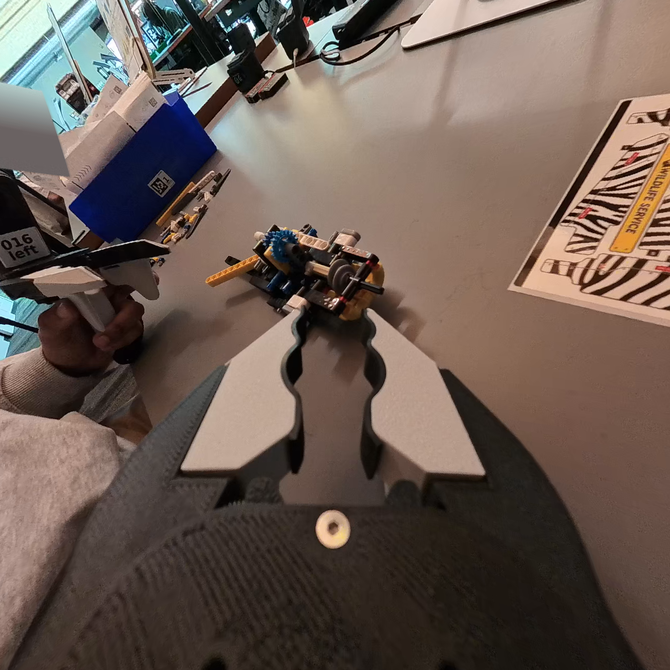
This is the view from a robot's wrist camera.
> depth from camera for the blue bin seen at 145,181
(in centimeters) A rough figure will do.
52 centimeters
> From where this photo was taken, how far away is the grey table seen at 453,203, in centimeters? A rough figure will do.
20 centimeters
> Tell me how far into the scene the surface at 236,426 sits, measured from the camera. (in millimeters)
73 millimeters
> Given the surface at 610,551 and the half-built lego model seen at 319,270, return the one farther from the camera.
The half-built lego model seen at 319,270
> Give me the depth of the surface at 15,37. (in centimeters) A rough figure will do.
380 centimeters
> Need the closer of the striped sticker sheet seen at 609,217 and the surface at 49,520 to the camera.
The striped sticker sheet seen at 609,217
